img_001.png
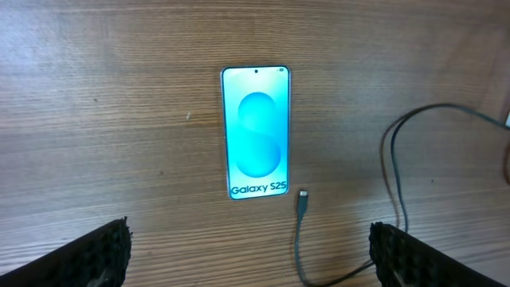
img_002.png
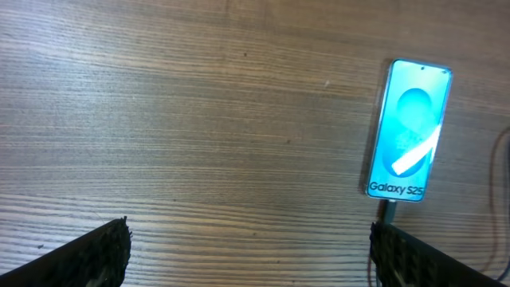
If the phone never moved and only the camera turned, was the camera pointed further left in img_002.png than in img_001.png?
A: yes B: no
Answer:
A
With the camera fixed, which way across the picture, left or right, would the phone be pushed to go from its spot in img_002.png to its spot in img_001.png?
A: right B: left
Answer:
B
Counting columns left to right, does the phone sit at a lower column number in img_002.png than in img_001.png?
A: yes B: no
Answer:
B
